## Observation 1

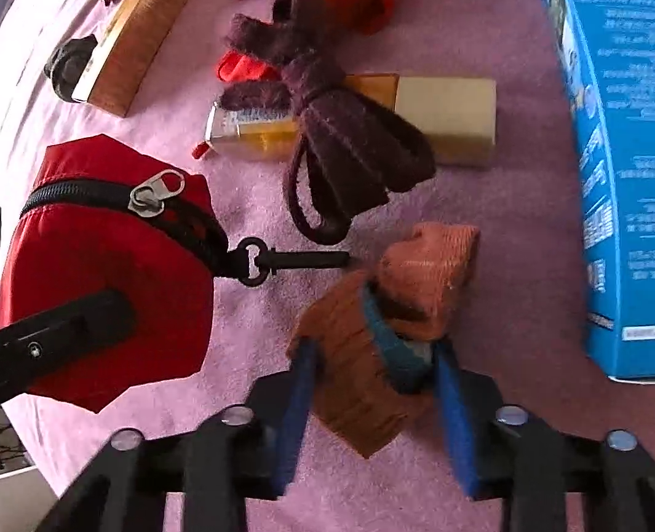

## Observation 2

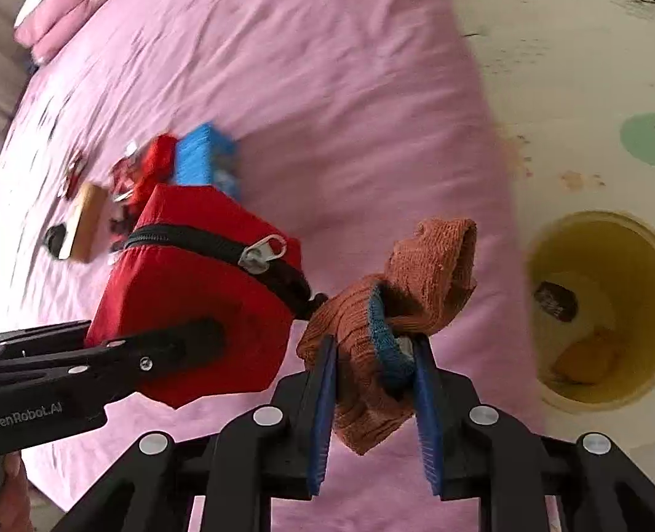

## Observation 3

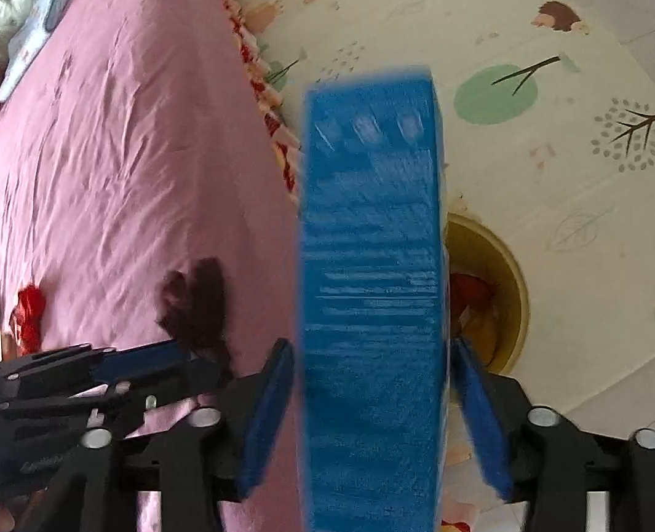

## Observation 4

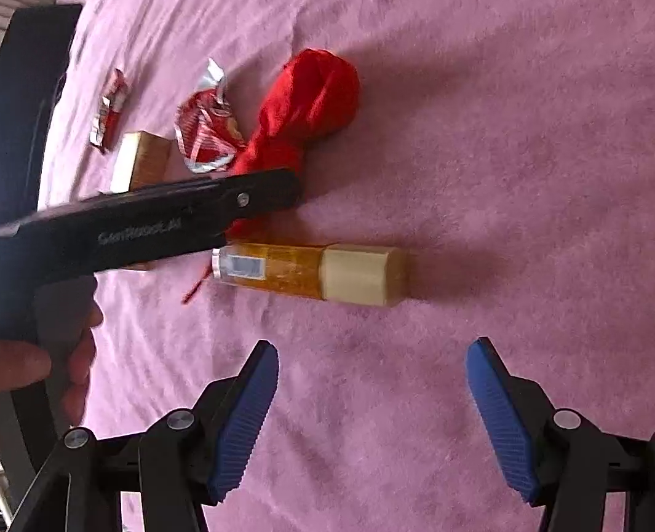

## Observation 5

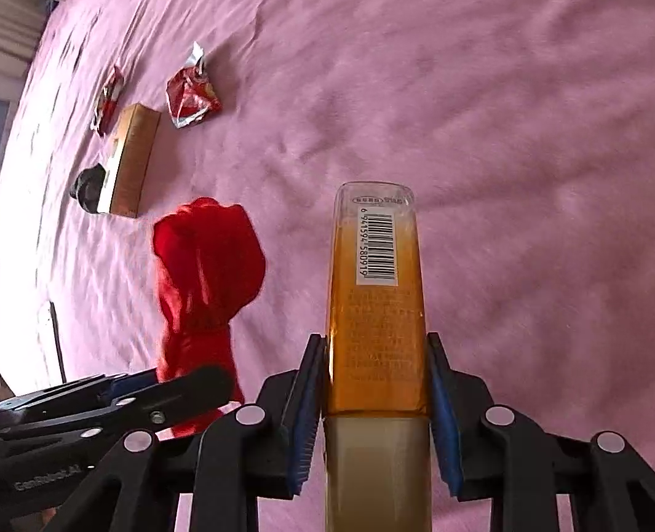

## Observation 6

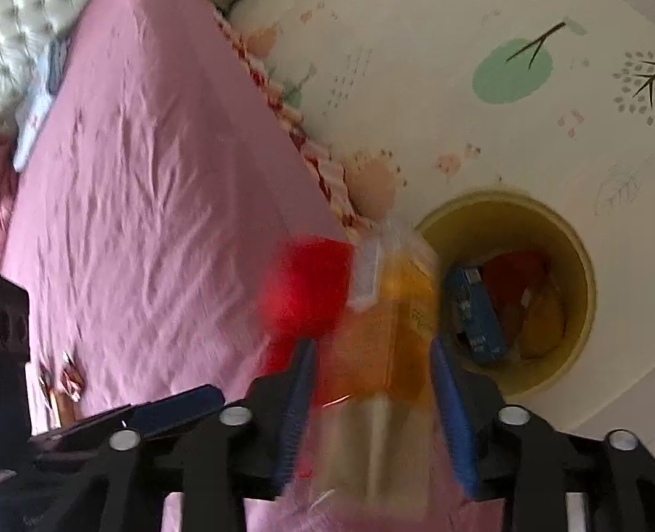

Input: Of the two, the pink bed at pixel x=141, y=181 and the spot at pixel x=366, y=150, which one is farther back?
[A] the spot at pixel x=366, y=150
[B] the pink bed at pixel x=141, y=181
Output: A
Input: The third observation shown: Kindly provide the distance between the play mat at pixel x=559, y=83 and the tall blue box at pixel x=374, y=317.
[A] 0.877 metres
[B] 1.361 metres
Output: A
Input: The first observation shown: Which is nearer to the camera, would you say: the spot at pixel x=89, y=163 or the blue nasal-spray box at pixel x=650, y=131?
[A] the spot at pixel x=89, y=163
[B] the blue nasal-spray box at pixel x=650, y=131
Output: B
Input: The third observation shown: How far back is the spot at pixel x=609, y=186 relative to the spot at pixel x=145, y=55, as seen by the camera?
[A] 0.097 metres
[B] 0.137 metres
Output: B
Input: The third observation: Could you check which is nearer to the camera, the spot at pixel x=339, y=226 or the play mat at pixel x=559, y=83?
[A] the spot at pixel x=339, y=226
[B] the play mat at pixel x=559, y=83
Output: A
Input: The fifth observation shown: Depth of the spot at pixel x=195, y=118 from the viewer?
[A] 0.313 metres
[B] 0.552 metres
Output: A
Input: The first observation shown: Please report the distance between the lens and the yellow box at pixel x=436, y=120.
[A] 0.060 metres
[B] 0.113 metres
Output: B
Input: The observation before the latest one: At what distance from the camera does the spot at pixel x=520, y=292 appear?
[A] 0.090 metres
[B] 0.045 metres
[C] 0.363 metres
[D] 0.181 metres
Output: D
